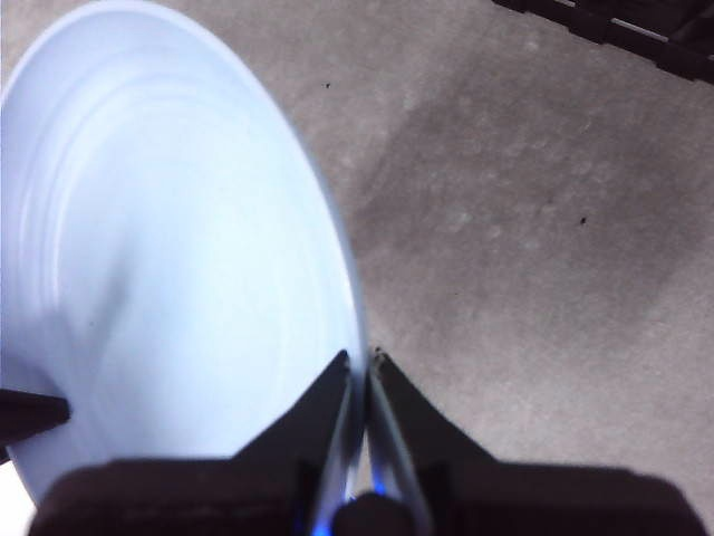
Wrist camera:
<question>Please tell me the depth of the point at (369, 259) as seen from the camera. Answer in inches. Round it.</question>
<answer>Roughly 15 in.</answer>
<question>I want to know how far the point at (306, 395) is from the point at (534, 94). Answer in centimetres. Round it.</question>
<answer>Around 30 cm, point to point.</answer>
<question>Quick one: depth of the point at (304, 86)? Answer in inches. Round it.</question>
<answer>I'd say 16 in.</answer>
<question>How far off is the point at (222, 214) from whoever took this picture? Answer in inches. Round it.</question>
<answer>The camera is 7 in from the point at (222, 214).</answer>
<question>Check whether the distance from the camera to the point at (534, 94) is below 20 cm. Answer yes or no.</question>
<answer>No.</answer>
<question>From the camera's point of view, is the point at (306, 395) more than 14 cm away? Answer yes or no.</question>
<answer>No.</answer>
